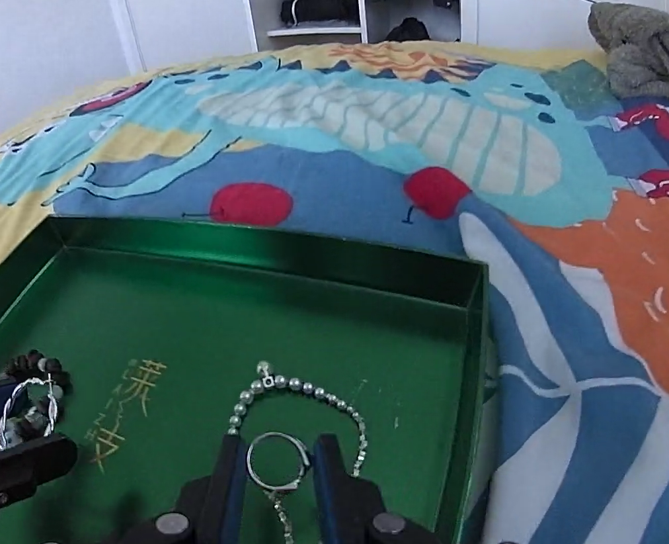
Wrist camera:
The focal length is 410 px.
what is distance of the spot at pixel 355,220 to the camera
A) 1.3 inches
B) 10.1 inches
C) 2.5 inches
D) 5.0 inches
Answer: B) 10.1 inches
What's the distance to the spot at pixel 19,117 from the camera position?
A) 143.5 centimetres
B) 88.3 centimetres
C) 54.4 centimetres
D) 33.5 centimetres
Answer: A) 143.5 centimetres
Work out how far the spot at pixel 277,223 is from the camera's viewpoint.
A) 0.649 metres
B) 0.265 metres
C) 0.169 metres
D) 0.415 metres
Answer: B) 0.265 metres
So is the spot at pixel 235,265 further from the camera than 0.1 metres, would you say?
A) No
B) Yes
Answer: B) Yes
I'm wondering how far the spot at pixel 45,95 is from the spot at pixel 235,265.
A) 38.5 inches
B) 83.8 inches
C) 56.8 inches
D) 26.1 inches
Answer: B) 83.8 inches
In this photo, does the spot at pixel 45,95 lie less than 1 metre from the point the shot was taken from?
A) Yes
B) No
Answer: B) No
